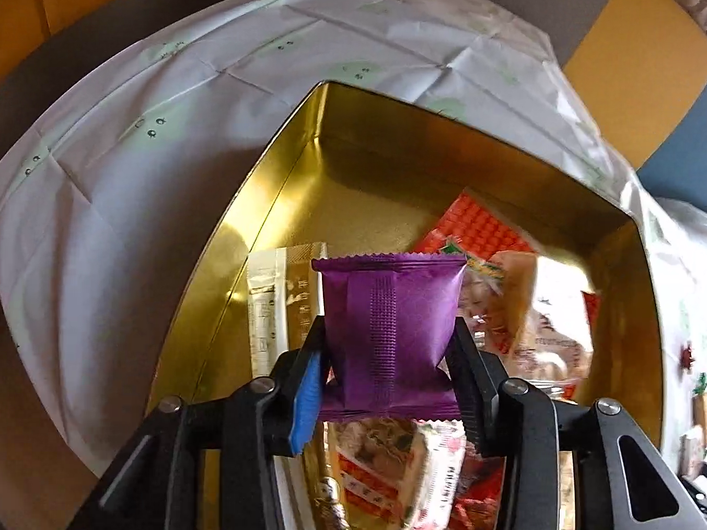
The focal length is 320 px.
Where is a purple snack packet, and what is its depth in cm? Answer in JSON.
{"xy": [390, 307], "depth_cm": 9.5}
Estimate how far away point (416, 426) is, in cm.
12.2
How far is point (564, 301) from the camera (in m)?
0.17
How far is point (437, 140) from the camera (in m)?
0.20
